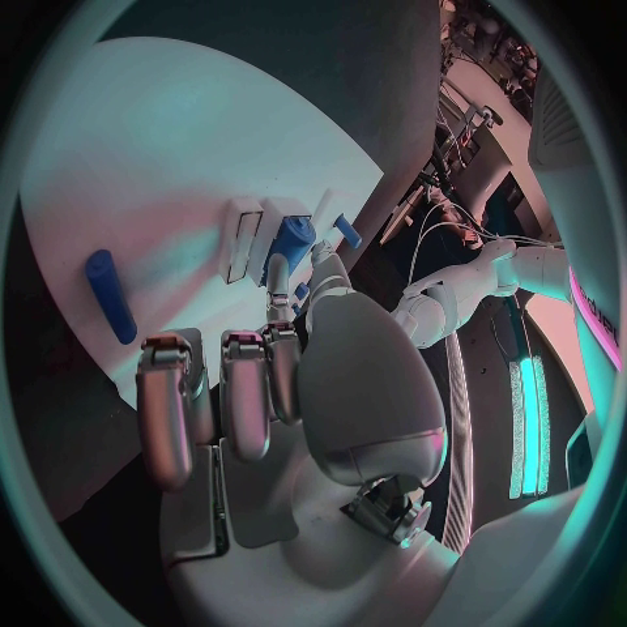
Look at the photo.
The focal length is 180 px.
Where along the depth axis is the spot at column 254, row 122, counting from the camera?
2.8 in
Please compare the spot at column 210, row 199 and the spot at column 214, row 277 and say which is nearer to the camera.
The spot at column 210, row 199
What's the as-the-crow-flies distance from the spot at column 178, row 227 to the spot at column 254, row 122?
2.5 in
Looking at this photo, what's the depth of the spot at column 383, row 193?
14.0 in
Kindly provide the distance between the spot at column 210, row 199 and the spot at column 214, row 277.
2.4 in
what is distance between the spot at column 446, row 346 and the spot at column 369, row 136
136.4 in
